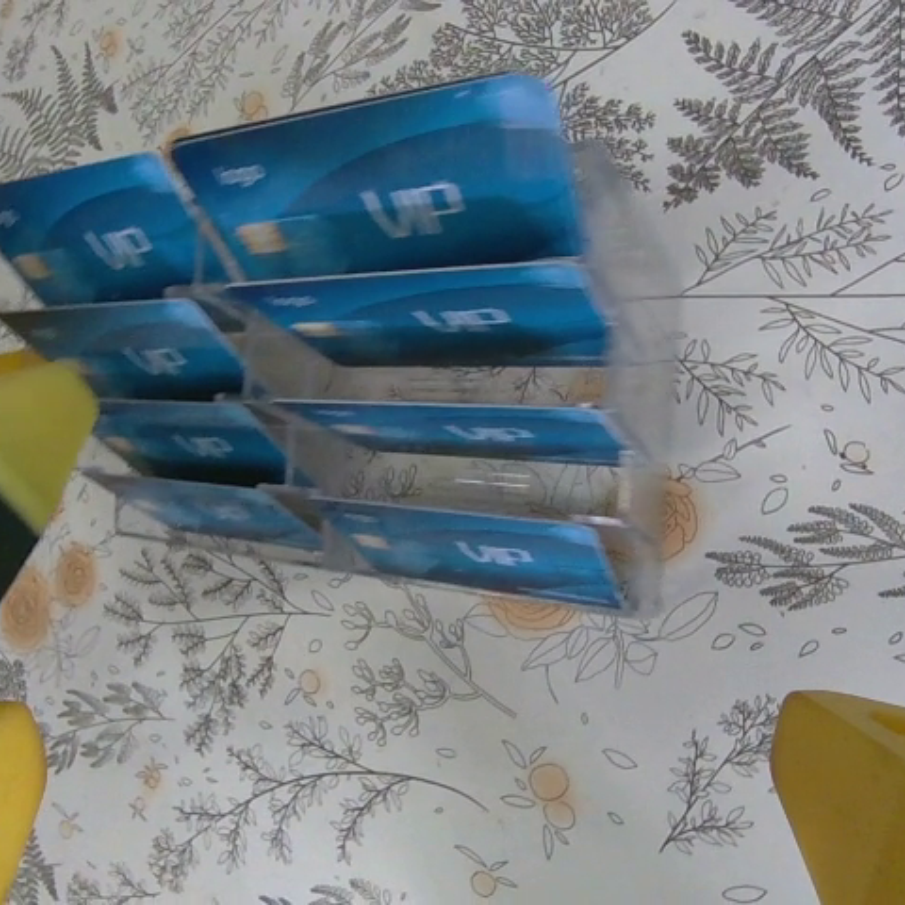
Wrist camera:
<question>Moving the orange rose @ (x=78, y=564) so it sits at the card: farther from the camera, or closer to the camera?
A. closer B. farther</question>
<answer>A</answer>
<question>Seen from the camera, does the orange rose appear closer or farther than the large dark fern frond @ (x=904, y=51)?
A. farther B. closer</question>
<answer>A</answer>
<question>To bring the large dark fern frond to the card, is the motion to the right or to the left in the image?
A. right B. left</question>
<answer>B</answer>
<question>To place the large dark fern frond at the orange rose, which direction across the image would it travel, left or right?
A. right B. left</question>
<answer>B</answer>
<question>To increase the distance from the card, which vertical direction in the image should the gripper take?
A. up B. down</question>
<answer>B</answer>
